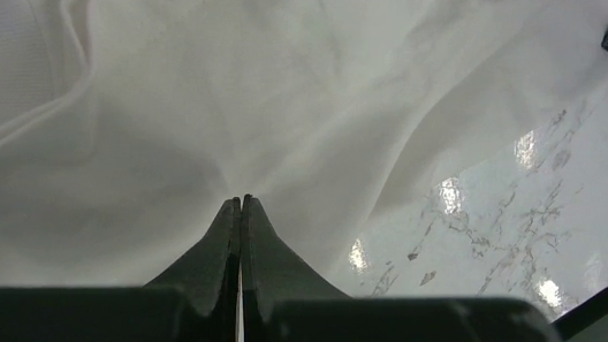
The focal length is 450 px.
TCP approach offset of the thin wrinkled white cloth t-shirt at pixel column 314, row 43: 0.037 m
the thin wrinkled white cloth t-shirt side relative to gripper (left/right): Right
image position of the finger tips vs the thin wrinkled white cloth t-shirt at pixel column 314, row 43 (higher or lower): Lower
